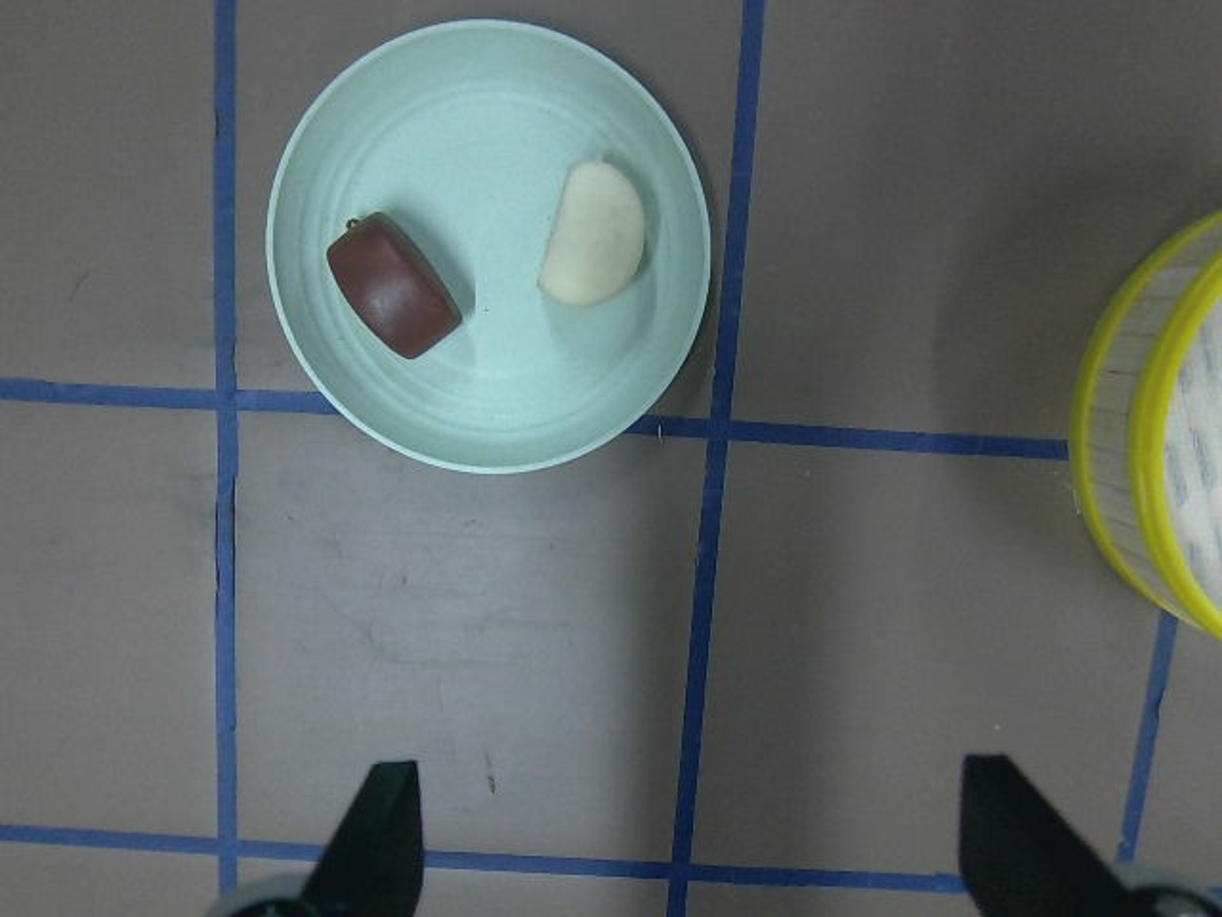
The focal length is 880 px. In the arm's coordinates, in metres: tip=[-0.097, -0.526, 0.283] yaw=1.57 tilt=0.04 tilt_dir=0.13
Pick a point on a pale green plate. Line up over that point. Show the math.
Pale green plate: pixel (455, 128)
Going straight down, the gripper lands at: (637, 491)
Offset right in the image ≈ -0.084 m
Offset up in the image ≈ 0.175 m
Image right, in the arm's axes = (cos(yaw), sin(yaw)) = (cos(1.57), sin(1.57)) = (0.001, 1.000)
Image up, in the arm's axes = (-sin(yaw), cos(yaw)) = (-1.000, 0.001)
Move = offset right × image right + offset up × image up = -0.084 × (0.001, 1.000) + 0.175 × (-1.000, 0.001) = (-0.175, -0.084) m
Target = tip + move = (-0.097, -0.526) + (-0.175, -0.084) = (-0.272, -0.610) m
Length of the move = √((-0.175)² + (-0.084)²) = 0.194 m
Lined up before the move (within 0.02 m)? 0.194 ≥ 0.02, so no
